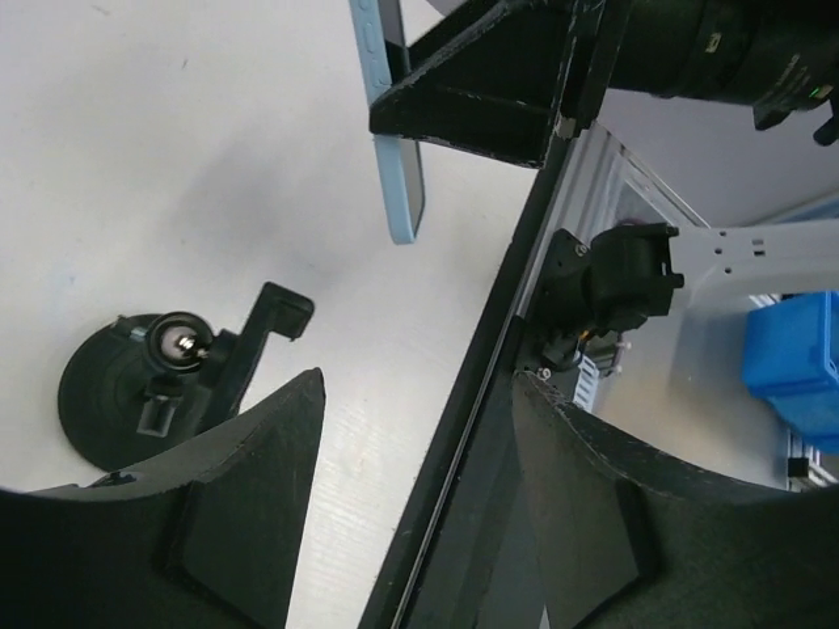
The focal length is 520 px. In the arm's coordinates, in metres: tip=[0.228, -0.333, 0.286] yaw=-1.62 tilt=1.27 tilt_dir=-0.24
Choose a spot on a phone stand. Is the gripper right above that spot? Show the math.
Phone stand: pixel (125, 393)
Spot straight below the gripper: (227, 452)
Error right in the picture ≈ -0.071 m
Error up in the picture ≈ 0.033 m
Picture right, in the arm's axes = (cos(yaw), sin(yaw)) = (cos(-1.62), sin(-1.62)) = (-0.049, -0.999)
Picture up, in the arm's axes = (-sin(yaw), cos(yaw)) = (0.999, -0.049)
Move = error right × picture right + error up × picture up = -0.071 × (-0.049, -0.999) + 0.033 × (0.999, -0.049) = (0.036, 0.069) m
Goal = tip + move = (0.228, -0.333) + (0.036, 0.069) = (0.264, -0.264) m
Length of the move = √(0.036² + 0.069²) = 0.078 m
Lined up (within 0.02 m)? 0.078 ≥ 0.02, so no
